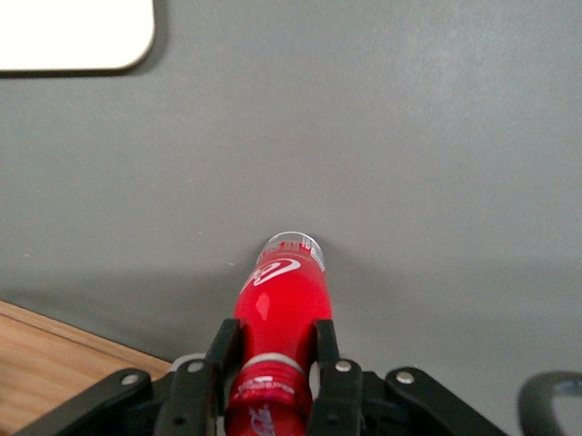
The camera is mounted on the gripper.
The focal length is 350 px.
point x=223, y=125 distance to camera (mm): 294
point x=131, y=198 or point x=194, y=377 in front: point x=194, y=377
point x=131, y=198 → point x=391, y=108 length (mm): 236
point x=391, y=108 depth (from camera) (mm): 289
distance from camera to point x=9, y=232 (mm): 312
